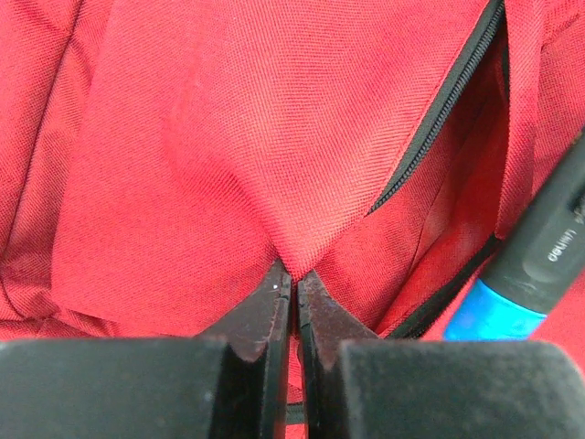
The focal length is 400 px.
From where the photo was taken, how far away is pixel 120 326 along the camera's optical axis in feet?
0.659

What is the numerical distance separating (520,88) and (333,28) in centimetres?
7.4

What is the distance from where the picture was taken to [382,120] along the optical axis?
0.460 ft

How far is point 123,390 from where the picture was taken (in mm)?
31

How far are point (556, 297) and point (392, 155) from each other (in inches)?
2.98

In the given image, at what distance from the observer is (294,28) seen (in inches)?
5.75

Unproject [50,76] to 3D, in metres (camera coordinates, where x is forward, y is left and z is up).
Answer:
(0.190, 0.116, 0.069)

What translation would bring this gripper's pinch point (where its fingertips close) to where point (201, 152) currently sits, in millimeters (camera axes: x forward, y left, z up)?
(6, 36, 45)

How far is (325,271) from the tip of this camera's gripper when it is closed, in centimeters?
3.1

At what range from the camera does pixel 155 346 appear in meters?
0.033

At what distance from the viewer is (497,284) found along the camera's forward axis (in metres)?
0.141

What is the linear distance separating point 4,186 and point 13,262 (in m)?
0.039

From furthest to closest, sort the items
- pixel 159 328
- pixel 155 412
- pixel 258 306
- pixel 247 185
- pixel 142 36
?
pixel 159 328 > pixel 142 36 > pixel 247 185 > pixel 258 306 > pixel 155 412

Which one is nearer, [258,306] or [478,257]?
[258,306]

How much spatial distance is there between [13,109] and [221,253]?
119 mm

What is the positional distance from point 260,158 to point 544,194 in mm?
98

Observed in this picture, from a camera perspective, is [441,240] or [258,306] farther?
[441,240]

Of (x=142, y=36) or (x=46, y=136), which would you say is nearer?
(x=142, y=36)

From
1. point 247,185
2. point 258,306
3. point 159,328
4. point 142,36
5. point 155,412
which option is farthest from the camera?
point 159,328

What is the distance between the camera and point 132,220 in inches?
7.06

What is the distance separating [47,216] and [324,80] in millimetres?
153

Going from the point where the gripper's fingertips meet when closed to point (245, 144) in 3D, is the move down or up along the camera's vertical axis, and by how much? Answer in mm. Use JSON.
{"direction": "up", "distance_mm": 46}

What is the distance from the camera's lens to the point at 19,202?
193 millimetres

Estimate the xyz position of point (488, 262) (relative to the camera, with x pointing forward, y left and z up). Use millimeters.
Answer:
(148, -75, -17)

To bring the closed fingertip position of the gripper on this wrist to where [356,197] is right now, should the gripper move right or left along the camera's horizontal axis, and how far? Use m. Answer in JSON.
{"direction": "right", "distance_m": 0.021}

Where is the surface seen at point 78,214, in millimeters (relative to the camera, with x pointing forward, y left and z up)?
(188, 102, 2)

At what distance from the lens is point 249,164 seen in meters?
0.140
